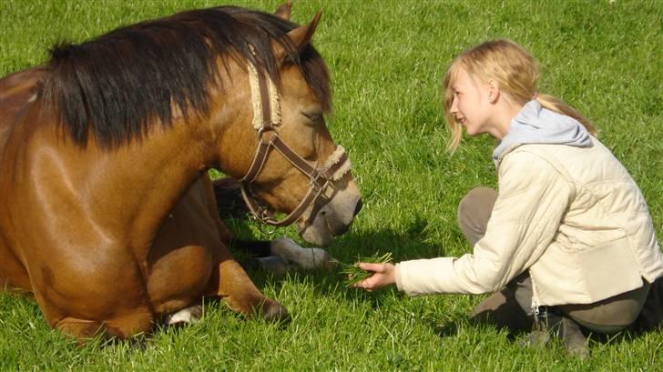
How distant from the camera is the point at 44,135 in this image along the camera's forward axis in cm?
710

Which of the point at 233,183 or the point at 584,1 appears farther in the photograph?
the point at 584,1

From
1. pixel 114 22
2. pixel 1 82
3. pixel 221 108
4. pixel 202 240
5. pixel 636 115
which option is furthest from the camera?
pixel 114 22

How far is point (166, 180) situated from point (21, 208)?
2.41 feet

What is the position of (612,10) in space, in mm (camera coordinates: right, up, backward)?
(2757, 1725, -17312)

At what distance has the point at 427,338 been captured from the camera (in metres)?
7.77

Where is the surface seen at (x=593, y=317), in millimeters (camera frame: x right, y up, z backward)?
(1104, -557, -7437)

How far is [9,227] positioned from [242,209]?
332 centimetres

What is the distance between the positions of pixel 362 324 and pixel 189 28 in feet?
6.08

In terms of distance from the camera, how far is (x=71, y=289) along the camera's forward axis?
7.13 m

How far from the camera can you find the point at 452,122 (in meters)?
8.16

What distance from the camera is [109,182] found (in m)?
6.88

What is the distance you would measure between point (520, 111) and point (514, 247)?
0.63m

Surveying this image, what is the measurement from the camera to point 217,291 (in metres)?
8.19

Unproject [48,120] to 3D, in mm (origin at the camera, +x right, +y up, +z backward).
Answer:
(-1139, 264, -7105)

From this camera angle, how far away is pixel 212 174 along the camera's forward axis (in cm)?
1184

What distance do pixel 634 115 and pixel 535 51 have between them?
7.51 feet

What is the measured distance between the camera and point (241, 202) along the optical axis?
1077cm

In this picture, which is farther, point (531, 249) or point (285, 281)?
point (285, 281)

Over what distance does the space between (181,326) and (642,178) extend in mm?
4505

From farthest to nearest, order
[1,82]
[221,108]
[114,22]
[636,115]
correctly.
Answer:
[114,22] → [636,115] → [1,82] → [221,108]

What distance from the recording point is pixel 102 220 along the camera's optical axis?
6.98 metres

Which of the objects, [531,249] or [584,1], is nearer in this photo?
[531,249]
